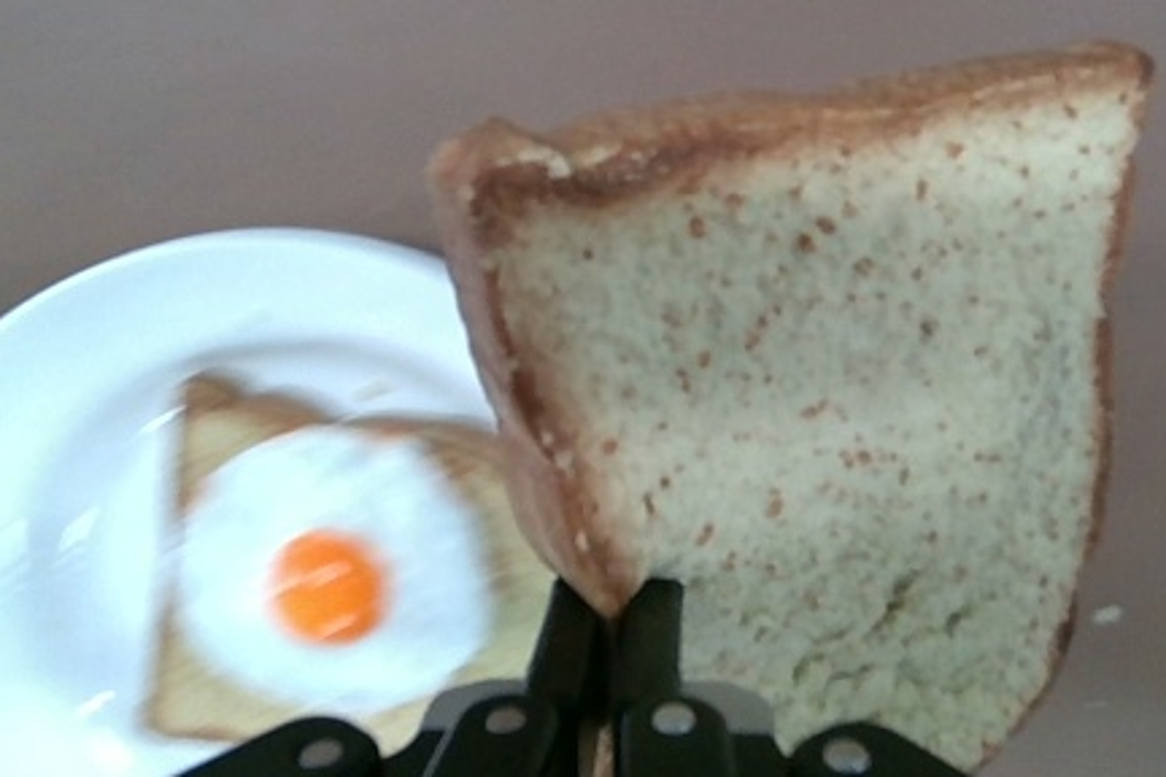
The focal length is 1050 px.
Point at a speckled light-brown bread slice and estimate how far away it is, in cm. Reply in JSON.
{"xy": [786, 333], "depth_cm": 16.2}
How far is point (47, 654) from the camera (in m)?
0.31
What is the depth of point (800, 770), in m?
0.11
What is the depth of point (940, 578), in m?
0.19
